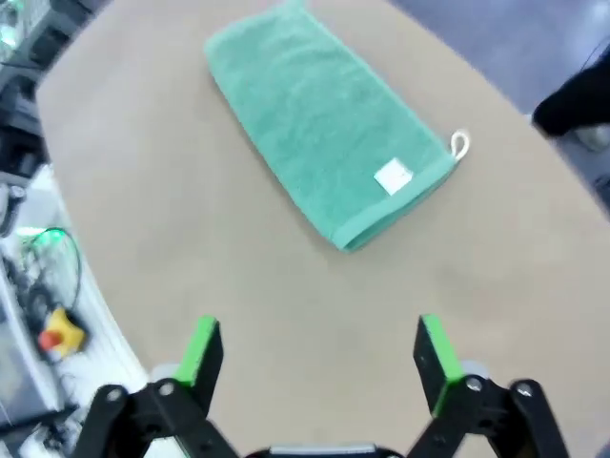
pixel [101, 134] depth from viewpoint: 19.4 in
pixel [277, 89] camera distance: 16.5 in
sensor-to-pixel [50, 322] distance: 22.7 in
camera-nearest of pixel [544, 92] and pixel [248, 40]: pixel [248, 40]
straight-line distance pixel [248, 40] to pixel [240, 29]: 0.9 in
estimated depth of pixel [240, 29]: 16.9 in
